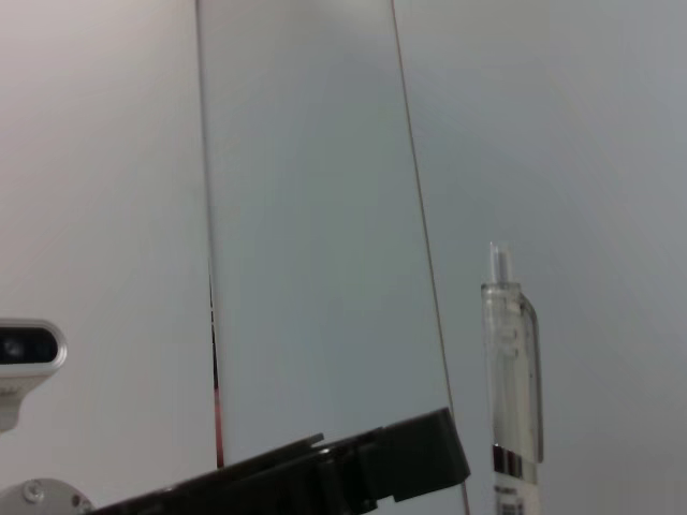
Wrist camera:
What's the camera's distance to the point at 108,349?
Approx. 0.784 m

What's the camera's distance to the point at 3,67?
Approx. 0.782 m

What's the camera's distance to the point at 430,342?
Approx. 0.572 m

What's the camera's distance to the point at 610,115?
Approx. 0.455 m

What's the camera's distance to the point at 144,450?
Approx. 0.782 m

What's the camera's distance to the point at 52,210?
Approx. 0.780 m

